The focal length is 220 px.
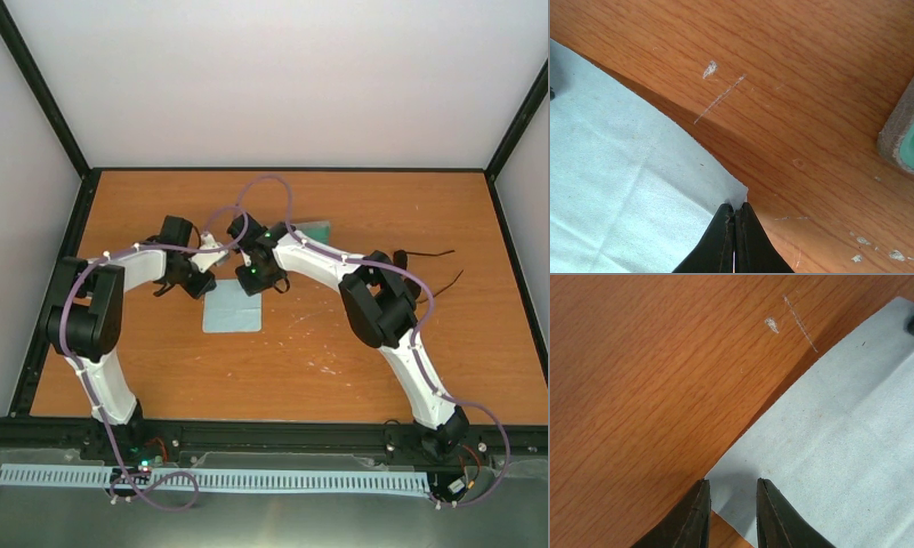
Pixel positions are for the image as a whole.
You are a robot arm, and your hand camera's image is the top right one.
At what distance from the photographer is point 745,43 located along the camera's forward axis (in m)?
0.090

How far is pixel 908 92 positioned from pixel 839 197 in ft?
0.160

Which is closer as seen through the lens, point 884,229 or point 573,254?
point 884,229

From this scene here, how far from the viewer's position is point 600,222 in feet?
0.373

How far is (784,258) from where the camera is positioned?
0.342 ft

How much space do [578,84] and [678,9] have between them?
0.187ft

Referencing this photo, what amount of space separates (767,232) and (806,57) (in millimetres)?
78

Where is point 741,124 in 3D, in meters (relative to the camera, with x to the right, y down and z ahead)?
(0.004, -0.005, 0.095)

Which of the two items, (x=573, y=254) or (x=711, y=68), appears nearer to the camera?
(x=711, y=68)

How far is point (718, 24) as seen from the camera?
8.9 centimetres

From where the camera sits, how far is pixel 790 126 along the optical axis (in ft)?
0.306

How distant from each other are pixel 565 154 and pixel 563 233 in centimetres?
4.4

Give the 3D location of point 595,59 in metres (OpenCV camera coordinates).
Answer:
(-0.060, -0.034, 0.097)

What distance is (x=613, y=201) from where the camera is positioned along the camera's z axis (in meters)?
0.110

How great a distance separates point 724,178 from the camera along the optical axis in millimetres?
101

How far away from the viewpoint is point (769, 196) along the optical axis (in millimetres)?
100
